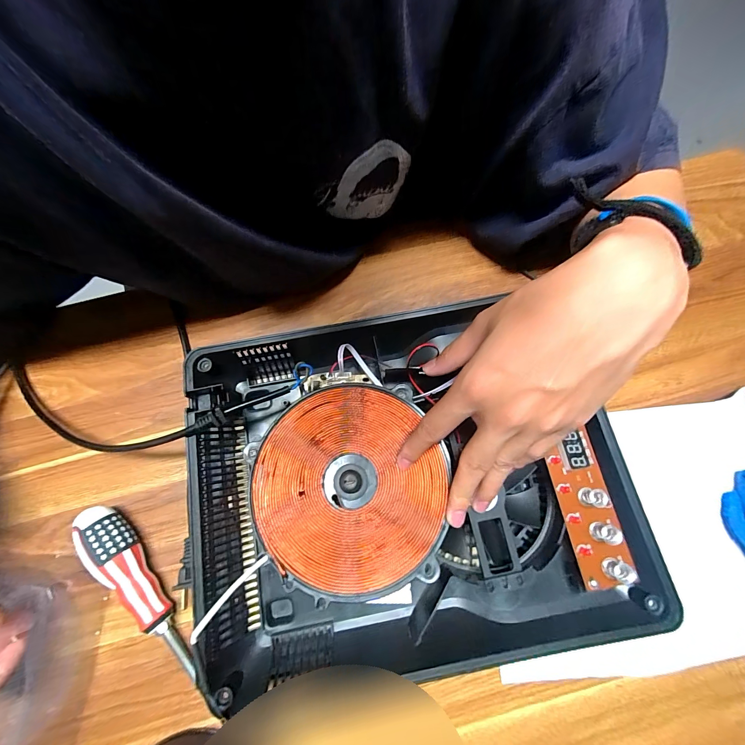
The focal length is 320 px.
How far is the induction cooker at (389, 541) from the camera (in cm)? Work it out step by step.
Edge pixels: (180, 579), (639, 496)
Actual span ≈ 40.5 cm
Span in the image = sqrt((639 - 180)^2 + (579 - 496)^2) = 466 px
Depth = focal length * actual span / span in the image = 320 * 40.5 / 466 = 27.8 cm
